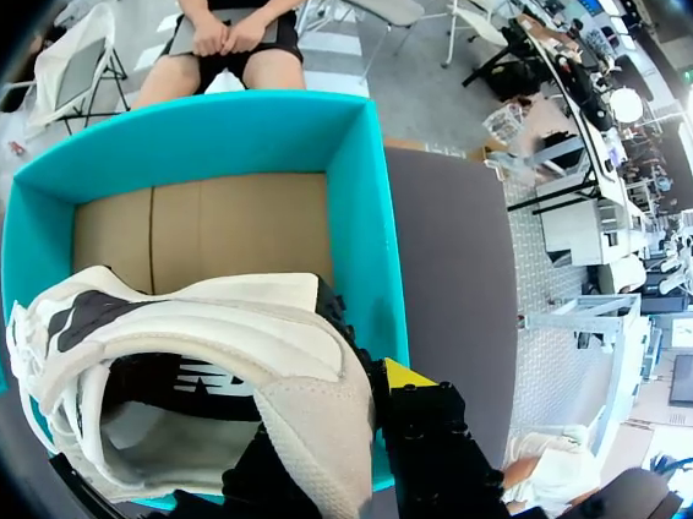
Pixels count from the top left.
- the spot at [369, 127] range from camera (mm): 167
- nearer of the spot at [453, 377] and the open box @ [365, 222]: open box @ [365, 222]
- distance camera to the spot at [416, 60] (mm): 1376
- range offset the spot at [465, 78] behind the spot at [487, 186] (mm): 1128
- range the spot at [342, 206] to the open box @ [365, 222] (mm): 56
